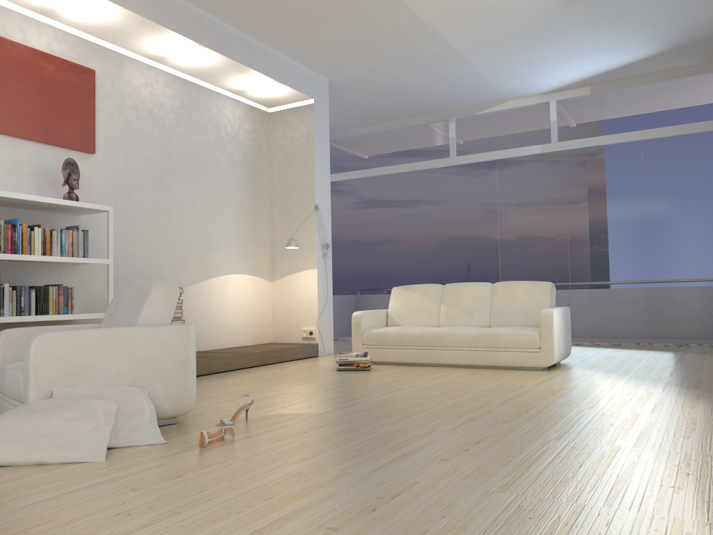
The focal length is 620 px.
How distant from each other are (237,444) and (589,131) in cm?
1509

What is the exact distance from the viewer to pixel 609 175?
8.44 meters

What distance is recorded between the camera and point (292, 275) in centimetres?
787

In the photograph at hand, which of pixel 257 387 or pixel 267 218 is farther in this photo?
pixel 267 218

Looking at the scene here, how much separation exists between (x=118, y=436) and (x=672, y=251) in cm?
734

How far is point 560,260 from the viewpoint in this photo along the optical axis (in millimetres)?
8739

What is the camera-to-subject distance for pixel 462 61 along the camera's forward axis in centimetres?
758

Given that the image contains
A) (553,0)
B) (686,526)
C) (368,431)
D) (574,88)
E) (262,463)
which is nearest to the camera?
(686,526)

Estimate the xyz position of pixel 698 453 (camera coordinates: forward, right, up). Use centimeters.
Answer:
(269, 149, -81)

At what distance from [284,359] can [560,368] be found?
9.80 ft

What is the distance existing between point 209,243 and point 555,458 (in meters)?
5.20

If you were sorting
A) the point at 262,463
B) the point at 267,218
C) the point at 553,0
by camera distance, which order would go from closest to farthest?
the point at 262,463, the point at 553,0, the point at 267,218

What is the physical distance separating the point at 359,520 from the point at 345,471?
573mm

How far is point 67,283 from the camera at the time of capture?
5488 millimetres

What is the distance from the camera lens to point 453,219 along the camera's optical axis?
48.2 feet

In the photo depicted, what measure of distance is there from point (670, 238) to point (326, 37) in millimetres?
5076

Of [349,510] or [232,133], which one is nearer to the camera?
[349,510]

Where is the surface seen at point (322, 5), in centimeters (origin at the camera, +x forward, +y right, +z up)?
(606, -33, 257)

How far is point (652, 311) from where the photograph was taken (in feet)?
26.7

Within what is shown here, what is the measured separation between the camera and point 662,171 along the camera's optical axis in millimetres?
8118

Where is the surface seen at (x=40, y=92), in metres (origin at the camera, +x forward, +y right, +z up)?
(5.31, -2.71, 1.50)

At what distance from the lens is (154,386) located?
341cm

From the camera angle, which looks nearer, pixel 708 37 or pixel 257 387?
pixel 257 387
